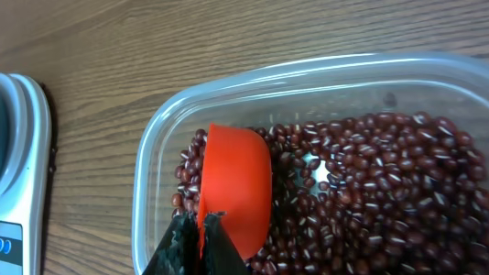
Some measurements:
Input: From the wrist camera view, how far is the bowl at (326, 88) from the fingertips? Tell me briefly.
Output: 2.9 inches from the fingertips.
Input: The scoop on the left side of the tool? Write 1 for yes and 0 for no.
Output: 0
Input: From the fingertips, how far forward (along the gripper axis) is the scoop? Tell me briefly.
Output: The scoop: 1.1 inches.
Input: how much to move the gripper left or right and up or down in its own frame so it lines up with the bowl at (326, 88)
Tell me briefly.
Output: Go 1.9 inches to the right and 1.3 inches up.
